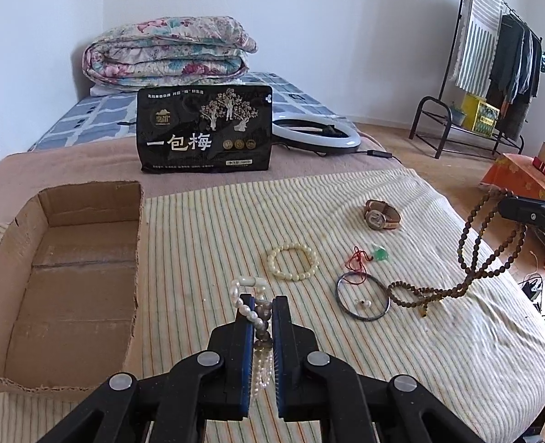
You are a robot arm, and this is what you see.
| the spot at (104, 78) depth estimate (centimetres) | 90.2 |
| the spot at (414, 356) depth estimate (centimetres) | 24.8 |
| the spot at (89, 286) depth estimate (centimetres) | 25.5 |
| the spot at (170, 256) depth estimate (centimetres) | 31.6 |
